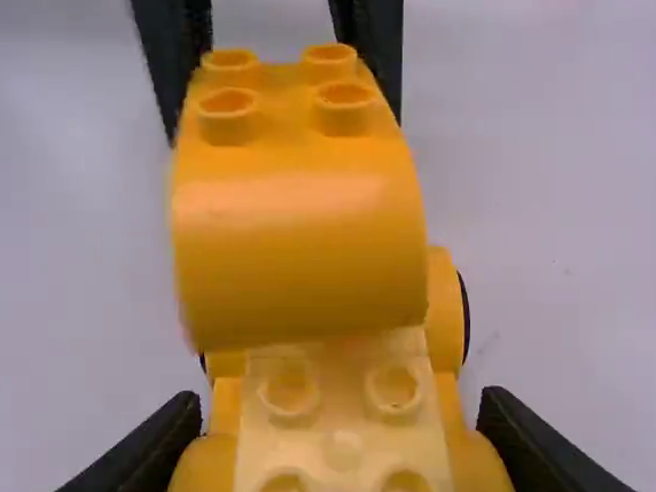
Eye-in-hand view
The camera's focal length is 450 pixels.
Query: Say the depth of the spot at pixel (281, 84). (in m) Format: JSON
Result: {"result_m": 0.086}
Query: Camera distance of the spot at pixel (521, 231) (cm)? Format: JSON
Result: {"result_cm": 15.4}
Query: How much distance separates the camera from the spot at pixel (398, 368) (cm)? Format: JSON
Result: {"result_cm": 6.9}
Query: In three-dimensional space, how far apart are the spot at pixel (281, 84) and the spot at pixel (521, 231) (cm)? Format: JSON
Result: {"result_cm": 10.6}
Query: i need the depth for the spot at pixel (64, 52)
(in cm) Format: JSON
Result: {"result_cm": 24.6}
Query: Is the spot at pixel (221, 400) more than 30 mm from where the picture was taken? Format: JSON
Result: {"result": true}
